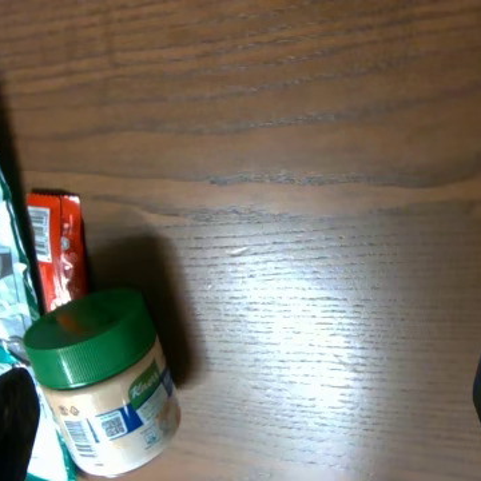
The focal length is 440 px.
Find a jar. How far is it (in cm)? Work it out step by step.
Location: (92, 342)
Endpoints: (51, 405), (164, 361)
Span in the image = √((164 − 51)² + (405 − 361)²) = 121 px
Actual span ≈ 6.0 cm
Depth = focal length × actual span / span in the image = 440 × 6.0 / 121 = 21.8 cm
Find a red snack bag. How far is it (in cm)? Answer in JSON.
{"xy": [54, 207], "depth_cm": 25.3}
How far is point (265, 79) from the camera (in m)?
0.199
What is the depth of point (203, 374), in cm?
27.3
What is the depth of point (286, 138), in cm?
20.6
